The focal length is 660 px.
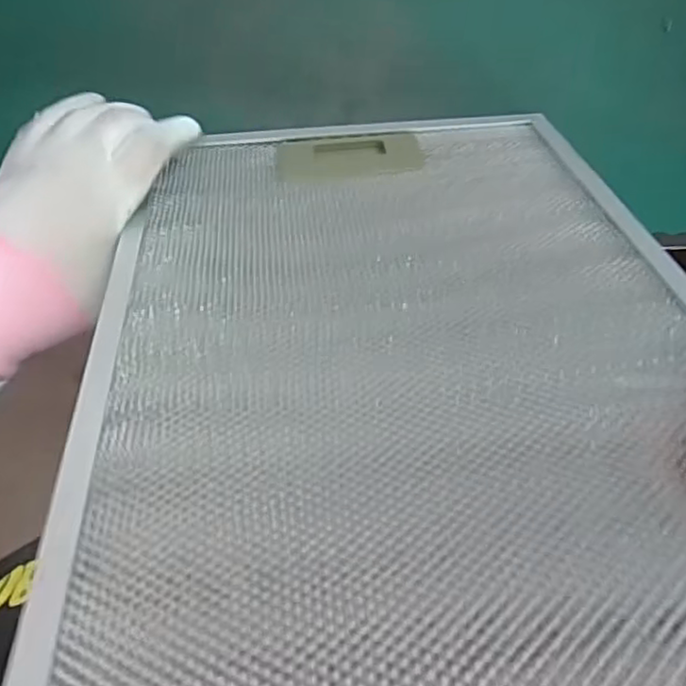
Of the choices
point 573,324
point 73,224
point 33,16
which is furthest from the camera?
point 33,16

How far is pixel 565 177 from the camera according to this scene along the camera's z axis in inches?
13.97

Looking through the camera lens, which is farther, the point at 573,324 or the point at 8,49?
the point at 8,49

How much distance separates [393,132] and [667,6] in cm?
21.1

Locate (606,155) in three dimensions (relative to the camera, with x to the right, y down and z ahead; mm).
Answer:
(188, -135, 458)

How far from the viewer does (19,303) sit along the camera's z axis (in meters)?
0.317

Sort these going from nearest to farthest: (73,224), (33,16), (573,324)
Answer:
(573,324), (73,224), (33,16)

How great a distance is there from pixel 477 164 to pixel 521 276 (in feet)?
0.312

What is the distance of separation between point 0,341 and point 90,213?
0.241 ft

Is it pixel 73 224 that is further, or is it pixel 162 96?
pixel 162 96

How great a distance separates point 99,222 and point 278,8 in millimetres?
195

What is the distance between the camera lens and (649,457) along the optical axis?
0.237 m

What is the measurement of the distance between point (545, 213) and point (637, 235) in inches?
1.91

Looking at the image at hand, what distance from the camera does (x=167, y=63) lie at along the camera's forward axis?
41.2cm

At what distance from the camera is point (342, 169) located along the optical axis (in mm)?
387

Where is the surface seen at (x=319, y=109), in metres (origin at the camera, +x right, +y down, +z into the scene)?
(-0.016, -0.155, 0.421)

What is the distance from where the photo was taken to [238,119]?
0.416m

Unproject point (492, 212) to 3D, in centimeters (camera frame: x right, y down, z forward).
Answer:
(8.0, -7.1, 34.9)

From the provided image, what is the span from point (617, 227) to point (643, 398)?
0.104m

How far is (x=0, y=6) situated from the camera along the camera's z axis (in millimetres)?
381

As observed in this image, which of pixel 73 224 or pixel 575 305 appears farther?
pixel 73 224

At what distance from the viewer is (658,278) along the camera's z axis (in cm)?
28.5

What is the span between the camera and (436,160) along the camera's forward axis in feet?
1.269
